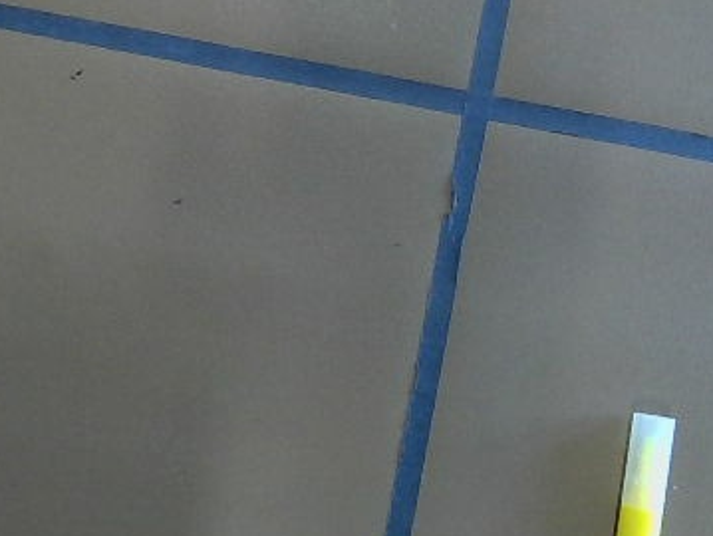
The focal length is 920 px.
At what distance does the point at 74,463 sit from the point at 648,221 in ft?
0.81

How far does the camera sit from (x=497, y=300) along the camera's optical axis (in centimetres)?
36.7

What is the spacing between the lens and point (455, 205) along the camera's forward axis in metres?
0.37

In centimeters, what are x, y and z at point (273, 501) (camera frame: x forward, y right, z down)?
(35.6, -3.3, 9.1)

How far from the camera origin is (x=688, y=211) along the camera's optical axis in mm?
375

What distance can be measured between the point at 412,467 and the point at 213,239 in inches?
4.68

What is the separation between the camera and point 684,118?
37.7 cm

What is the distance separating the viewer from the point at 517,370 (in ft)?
1.20

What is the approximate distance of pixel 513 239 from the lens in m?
0.37

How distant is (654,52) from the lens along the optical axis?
0.38 m

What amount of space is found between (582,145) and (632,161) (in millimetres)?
21

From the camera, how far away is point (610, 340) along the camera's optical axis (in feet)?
1.21

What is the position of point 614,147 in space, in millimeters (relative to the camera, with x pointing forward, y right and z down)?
(374, 102, -48)

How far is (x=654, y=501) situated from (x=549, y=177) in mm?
132

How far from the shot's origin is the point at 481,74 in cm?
37.2

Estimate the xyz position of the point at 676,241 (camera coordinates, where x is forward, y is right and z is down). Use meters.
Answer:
(0.374, 0.126, -0.011)

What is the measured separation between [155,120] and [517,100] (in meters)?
0.14

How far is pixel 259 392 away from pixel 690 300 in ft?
0.57
